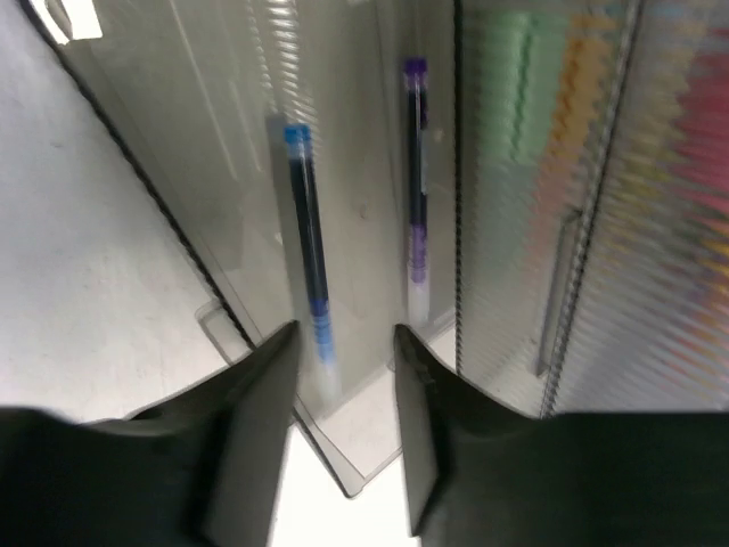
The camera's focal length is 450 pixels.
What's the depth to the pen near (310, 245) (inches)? 7.7
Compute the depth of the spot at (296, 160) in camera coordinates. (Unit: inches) 6.8
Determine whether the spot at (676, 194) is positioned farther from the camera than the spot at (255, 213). no
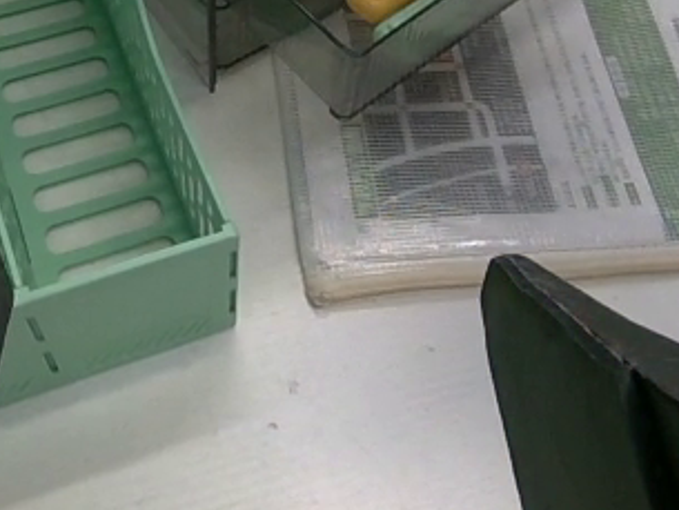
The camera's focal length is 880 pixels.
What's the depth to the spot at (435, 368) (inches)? 16.1
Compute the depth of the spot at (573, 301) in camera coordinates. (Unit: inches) 4.7
